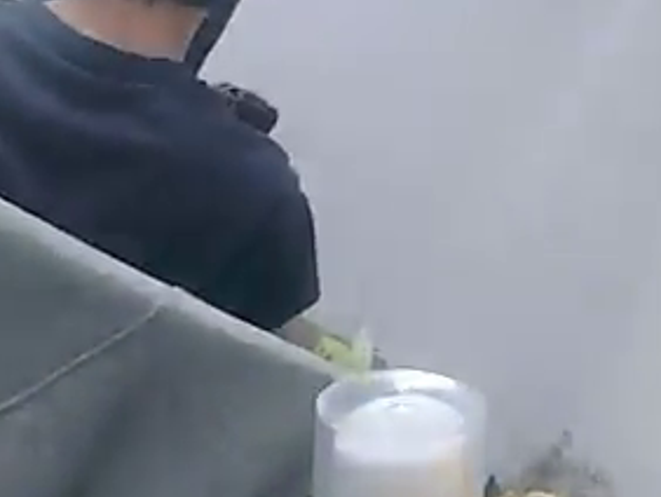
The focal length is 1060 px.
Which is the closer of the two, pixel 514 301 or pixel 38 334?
pixel 38 334

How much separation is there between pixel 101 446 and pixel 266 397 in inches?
4.19

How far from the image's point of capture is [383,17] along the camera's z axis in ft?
5.64

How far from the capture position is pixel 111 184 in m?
0.83

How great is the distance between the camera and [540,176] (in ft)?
5.52

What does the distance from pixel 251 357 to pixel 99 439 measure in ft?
0.35

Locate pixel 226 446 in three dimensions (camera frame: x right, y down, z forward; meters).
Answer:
(-0.068, 0.130, 0.700)

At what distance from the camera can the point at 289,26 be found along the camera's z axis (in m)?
1.73

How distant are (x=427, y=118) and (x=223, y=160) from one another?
897 millimetres

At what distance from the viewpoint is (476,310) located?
5.513ft

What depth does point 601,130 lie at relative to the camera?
65.81 inches

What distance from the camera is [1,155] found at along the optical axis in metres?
0.81

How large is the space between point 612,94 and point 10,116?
3.616 feet

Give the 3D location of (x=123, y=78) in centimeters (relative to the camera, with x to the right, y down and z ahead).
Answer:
(-15.8, -12.9, 85.7)

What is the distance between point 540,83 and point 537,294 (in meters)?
0.34

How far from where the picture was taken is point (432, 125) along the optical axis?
5.616ft

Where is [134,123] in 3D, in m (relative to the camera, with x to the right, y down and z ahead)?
(-0.148, -0.094, 0.845)

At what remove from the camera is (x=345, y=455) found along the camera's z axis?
0.12 meters

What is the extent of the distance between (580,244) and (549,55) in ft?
1.01

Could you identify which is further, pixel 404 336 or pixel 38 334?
pixel 404 336

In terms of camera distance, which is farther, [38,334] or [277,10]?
[277,10]
